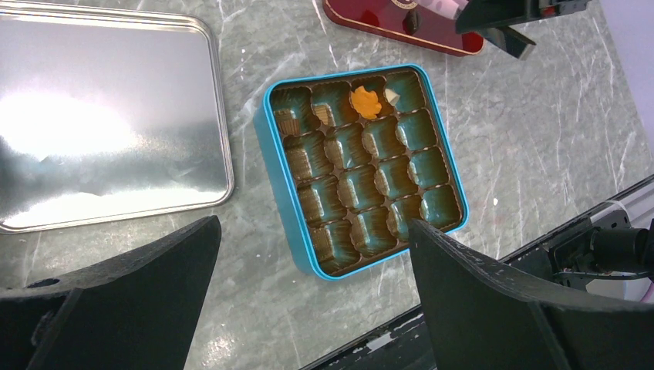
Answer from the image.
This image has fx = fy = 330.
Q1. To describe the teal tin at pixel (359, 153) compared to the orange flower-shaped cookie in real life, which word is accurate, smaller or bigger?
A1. bigger

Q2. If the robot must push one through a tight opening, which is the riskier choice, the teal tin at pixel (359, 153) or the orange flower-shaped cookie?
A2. the teal tin

